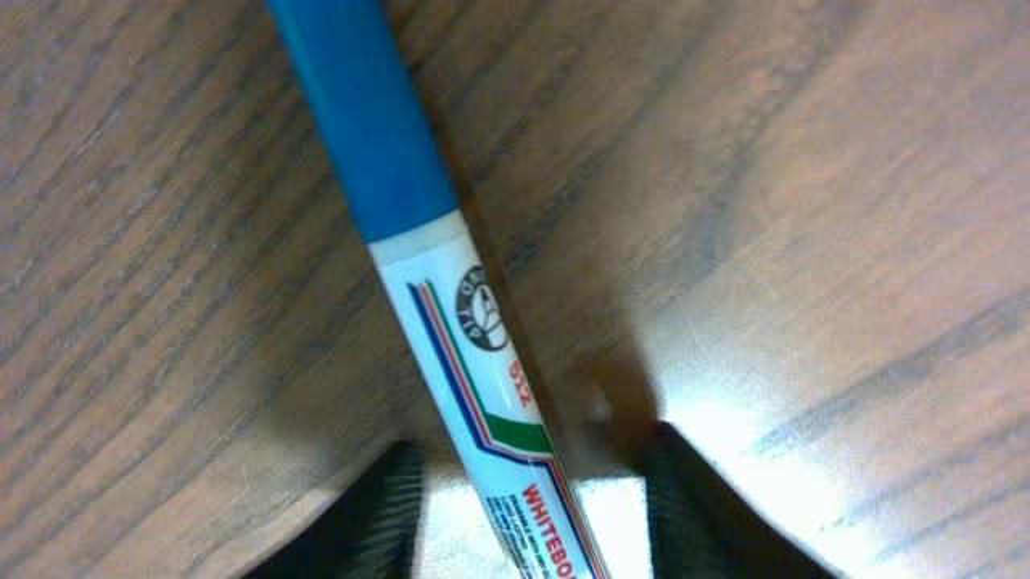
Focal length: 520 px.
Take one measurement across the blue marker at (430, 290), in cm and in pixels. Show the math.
Real size ~ 1.4 cm
Edges: (393, 306), (481, 271)
Size in pixels = sqrt((481 - 393)**2 + (306 - 271)**2) = 95 px
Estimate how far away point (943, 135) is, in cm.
8.5
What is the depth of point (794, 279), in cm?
9.0
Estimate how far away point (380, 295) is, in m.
0.09
